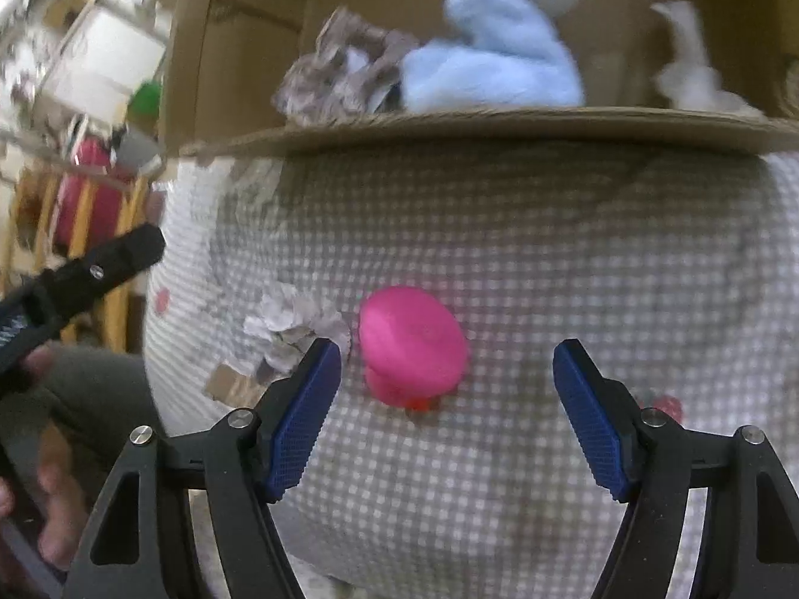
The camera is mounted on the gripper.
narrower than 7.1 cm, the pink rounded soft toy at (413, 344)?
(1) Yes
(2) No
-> (1) Yes
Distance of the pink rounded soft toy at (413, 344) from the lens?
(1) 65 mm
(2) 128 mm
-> (2) 128 mm
